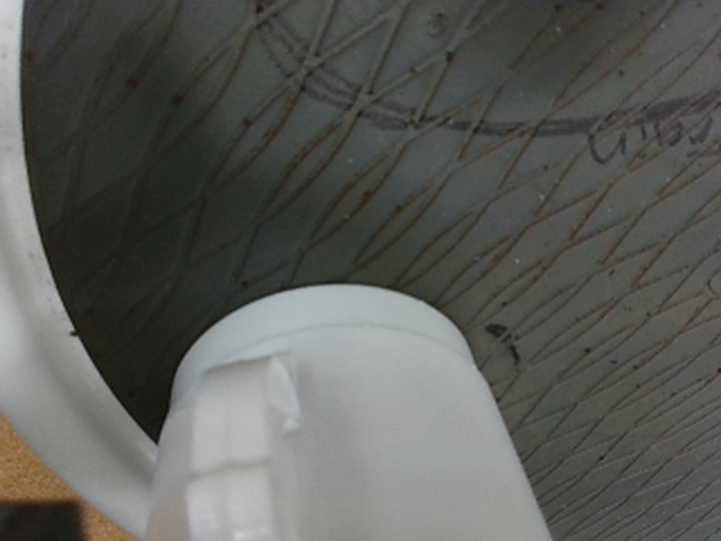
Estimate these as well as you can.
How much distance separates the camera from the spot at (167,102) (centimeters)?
10.1 cm
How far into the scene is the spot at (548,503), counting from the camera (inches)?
7.5 in
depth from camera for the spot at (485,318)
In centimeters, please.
14.0 cm
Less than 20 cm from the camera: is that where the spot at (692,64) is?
yes
